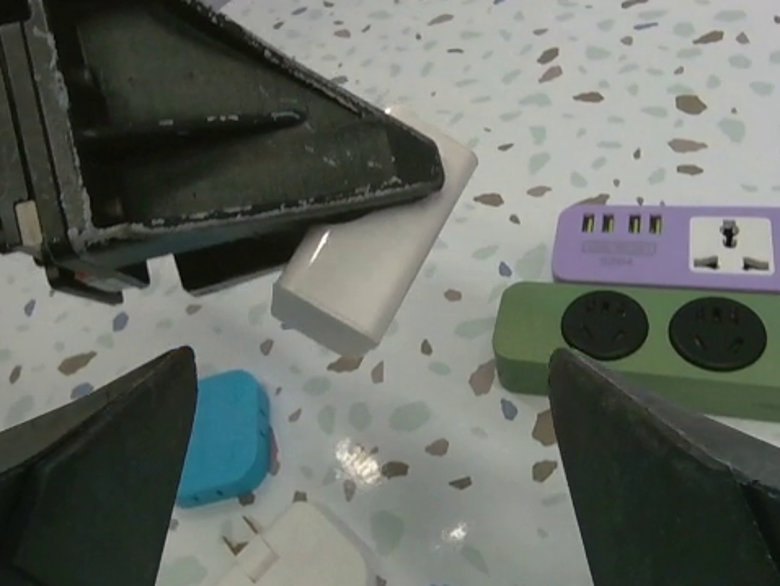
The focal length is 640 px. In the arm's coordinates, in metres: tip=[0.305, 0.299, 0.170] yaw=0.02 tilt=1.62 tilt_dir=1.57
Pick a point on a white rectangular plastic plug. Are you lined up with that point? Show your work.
White rectangular plastic plug: at (340, 293)
Spot straight below the gripper: (484, 582)
Error right in the picture ≈ -0.004 m
Error up in the picture ≈ 0.012 m
Picture right, in the arm's axes = (cos(yaw), sin(yaw)) = (cos(0.02), sin(0.02)) = (1.000, 0.020)
Picture up, in the arm's axes = (-sin(yaw), cos(yaw)) = (-0.020, 1.000)
Move = error right × picture right + error up × picture up = -0.004 × (1.000, 0.020) + 0.012 × (-0.020, 1.000) = (-0.004, 0.012) m
Target = tip + move = (0.305, 0.299) + (-0.004, 0.012) = (0.301, 0.311) m
Distance to move = √((-0.004)² + 0.012²) = 0.013 m
Lined up (within 0.02 m)? 0.013 < 0.02, so yes
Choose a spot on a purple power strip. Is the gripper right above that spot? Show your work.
Purple power strip: at (642, 248)
Spot straight below the gripper: (484, 582)
Error right in the picture ≈ 0.096 m
Error up in the picture ≈ 0.130 m
Picture right, in the arm's axes = (cos(yaw), sin(yaw)) = (cos(0.02), sin(0.02)) = (1.000, 0.020)
Picture up, in the arm's axes = (-sin(yaw), cos(yaw)) = (-0.020, 1.000)
Move = error right × picture right + error up × picture up = 0.096 × (1.000, 0.020) + 0.130 × (-0.020, 1.000) = (0.093, 0.132) m
Target = tip + move = (0.305, 0.299) + (0.093, 0.132) = (0.398, 0.431) m
Distance to move = √(0.093² + 0.132²) = 0.161 m
Lined up (within 0.02 m)? 0.161 ≥ 0.02, so no
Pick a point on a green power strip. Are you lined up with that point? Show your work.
Green power strip: at (772, 358)
Spot straight below the gripper: (484, 582)
Error right in the picture ≈ 0.128 m
Error up in the picture ≈ 0.063 m
Picture right, in the arm's axes = (cos(yaw), sin(yaw)) = (cos(0.02), sin(0.02)) = (1.000, 0.020)
Picture up, in the arm's axes = (-sin(yaw), cos(yaw)) = (-0.020, 1.000)
Move = error right × picture right + error up × picture up = 0.128 × (1.000, 0.020) + 0.063 × (-0.020, 1.000) = (0.127, 0.066) m
Target = tip + move = (0.305, 0.299) + (0.127, 0.066) = (0.432, 0.365) m
Distance to move = √(0.127² + 0.066²) = 0.143 m
Lined up (within 0.02 m)? 0.143 ≥ 0.02, so no
